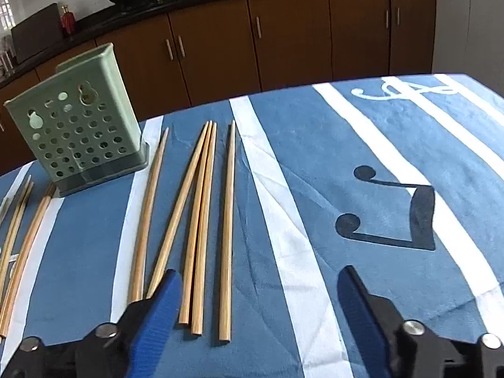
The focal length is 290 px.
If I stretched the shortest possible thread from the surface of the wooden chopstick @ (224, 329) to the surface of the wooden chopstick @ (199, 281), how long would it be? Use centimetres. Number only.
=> 1.2
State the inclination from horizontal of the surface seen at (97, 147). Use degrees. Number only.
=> 87
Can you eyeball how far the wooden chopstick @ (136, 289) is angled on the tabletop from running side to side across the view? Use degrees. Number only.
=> 84
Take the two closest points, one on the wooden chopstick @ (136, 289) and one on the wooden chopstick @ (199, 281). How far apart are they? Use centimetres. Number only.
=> 4.2
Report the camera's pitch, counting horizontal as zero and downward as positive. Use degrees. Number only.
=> 41
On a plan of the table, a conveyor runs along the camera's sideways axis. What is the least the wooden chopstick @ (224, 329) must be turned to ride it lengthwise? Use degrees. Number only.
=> 89
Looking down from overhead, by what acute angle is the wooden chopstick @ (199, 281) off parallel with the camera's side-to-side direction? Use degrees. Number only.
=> 88
